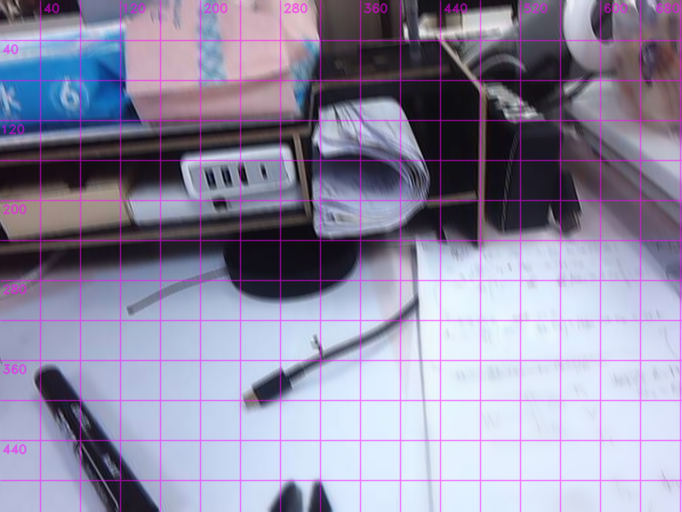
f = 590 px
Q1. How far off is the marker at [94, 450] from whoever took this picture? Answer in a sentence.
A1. That's 11.4 inches.

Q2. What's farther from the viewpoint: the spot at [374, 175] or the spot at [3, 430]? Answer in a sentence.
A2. My answer is the spot at [374, 175].

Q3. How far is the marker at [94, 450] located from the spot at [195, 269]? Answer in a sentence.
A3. It comes to 7.7 inches.

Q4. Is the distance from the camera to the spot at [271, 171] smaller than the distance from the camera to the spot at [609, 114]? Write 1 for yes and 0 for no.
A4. 1

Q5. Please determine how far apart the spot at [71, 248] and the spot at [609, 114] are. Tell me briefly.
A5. Roughly 18.9 inches in a straight line.

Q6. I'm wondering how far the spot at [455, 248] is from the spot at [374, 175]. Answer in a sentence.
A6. I get 3.4 inches.

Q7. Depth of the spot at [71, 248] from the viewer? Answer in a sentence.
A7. That's 20.5 inches.

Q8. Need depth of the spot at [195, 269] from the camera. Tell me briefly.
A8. Roughly 18.4 inches.

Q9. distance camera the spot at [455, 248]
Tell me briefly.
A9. 17.6 inches, roughly.

